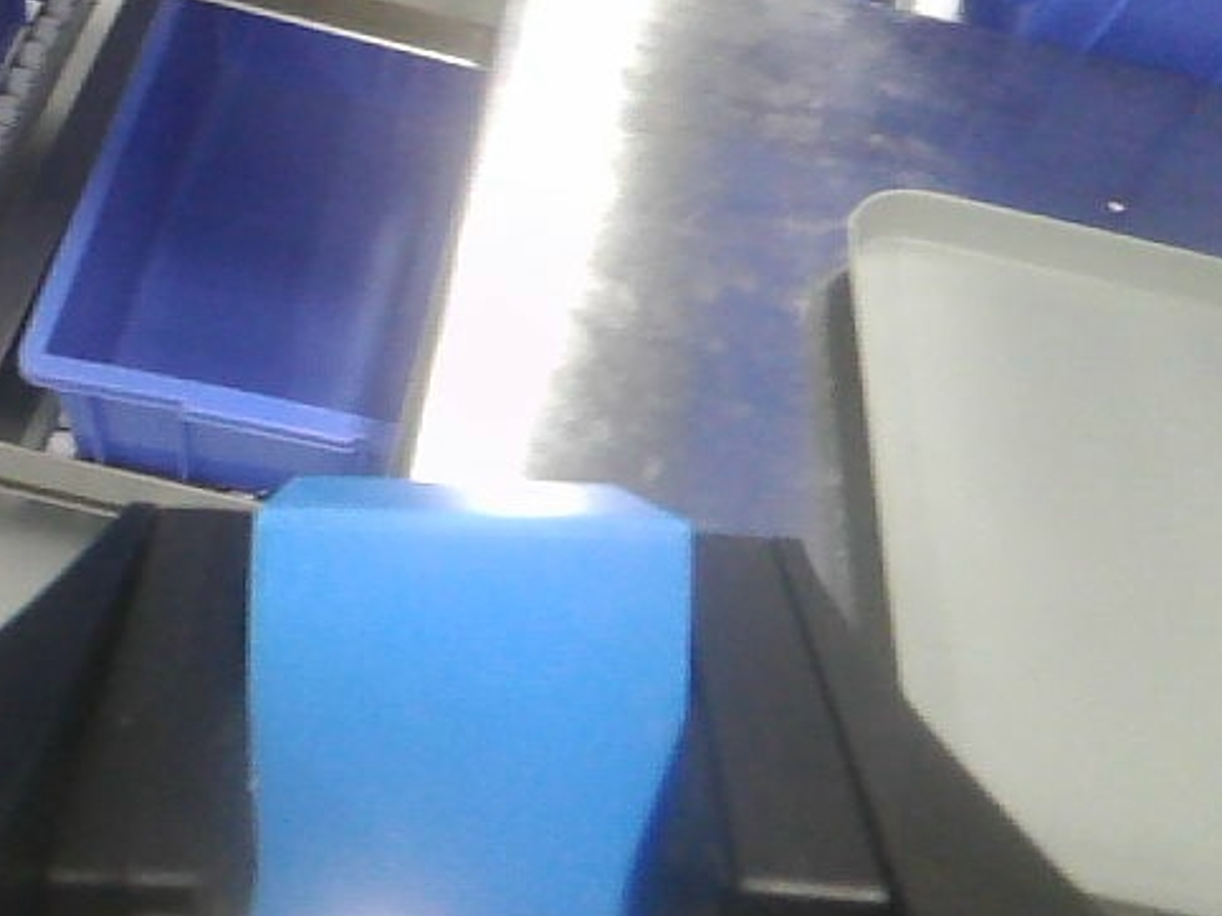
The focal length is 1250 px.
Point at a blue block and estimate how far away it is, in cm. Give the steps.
Location: (474, 656)
Endpoints: (250, 720), (680, 723)
Size in pixels = √((680 − 250)² + (723 − 720)²) = 430 px
True size ≈ 3.2 cm
Depth = focal length × true size ÷ size in pixels = 1250 × 3.2 ÷ 430 = 9.3 cm
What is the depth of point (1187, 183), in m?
0.514
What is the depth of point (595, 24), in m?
0.514
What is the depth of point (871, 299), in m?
0.431
